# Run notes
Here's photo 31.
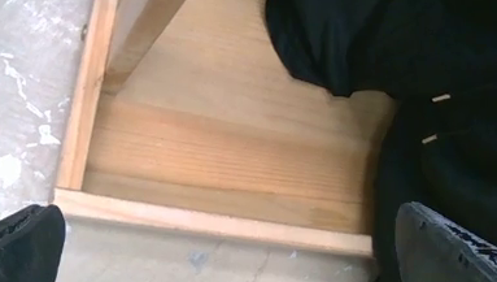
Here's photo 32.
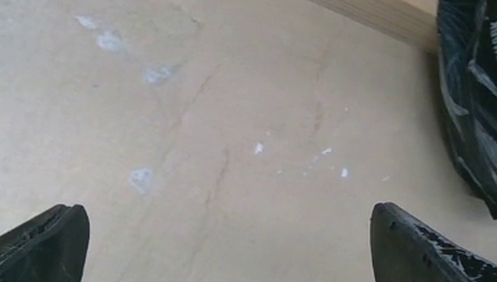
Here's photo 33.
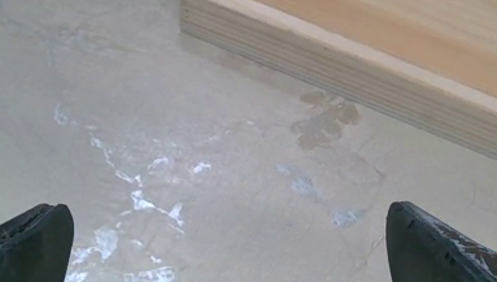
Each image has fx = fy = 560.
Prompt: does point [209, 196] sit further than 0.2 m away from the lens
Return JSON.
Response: {"value": true}

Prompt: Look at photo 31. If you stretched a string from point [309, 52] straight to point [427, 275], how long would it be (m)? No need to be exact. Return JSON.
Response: {"value_m": 0.38}

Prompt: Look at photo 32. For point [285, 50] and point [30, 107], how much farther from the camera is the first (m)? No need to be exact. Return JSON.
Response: {"value_m": 0.07}

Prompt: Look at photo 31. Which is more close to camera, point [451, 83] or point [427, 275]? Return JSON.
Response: {"value": "point [427, 275]"}

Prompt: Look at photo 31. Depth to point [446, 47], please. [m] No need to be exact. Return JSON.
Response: {"value_m": 0.38}

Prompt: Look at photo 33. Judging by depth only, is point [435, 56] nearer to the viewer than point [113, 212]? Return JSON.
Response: {"value": false}

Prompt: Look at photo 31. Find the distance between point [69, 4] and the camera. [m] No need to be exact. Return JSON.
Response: {"value_m": 0.43}

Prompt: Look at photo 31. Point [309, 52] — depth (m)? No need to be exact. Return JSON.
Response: {"value_m": 0.49}

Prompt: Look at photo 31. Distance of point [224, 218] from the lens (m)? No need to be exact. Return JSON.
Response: {"value_m": 0.40}

